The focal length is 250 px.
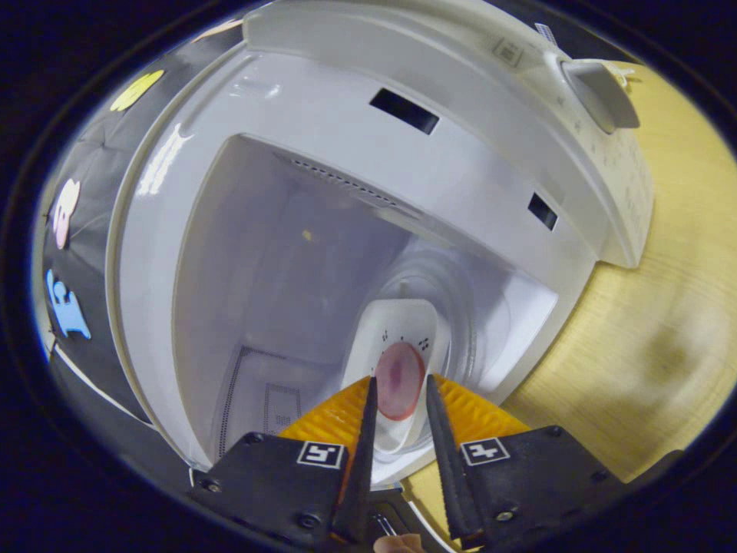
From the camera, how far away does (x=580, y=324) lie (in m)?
0.125

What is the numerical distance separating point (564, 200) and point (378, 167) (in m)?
0.102

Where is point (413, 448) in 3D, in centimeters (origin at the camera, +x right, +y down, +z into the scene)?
(3.2, 15.5, 14.8)

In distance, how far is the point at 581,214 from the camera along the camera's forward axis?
0.329 feet

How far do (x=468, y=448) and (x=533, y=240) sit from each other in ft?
0.344

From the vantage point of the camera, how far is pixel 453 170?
0.079m

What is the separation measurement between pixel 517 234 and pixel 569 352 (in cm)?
11.4

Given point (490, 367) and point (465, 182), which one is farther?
point (490, 367)

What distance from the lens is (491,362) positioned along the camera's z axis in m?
0.141

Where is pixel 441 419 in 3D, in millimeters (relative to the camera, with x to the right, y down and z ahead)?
(31, 71, 88)

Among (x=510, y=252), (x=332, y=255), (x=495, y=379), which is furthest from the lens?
(x=332, y=255)

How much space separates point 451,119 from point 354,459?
0.139m

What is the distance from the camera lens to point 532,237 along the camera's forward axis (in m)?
0.097

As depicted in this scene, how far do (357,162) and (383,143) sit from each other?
0.012 meters

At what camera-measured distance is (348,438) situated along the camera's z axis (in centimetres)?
7.3

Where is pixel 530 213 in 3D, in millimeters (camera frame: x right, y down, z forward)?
(74, -34, 93)

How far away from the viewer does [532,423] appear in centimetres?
11.9

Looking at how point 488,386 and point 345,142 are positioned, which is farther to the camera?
point 488,386

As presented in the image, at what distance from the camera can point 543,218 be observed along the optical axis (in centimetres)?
9.5

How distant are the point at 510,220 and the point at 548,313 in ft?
0.247

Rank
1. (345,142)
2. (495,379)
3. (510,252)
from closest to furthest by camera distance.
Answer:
(345,142), (510,252), (495,379)

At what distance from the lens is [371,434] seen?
0.079 meters
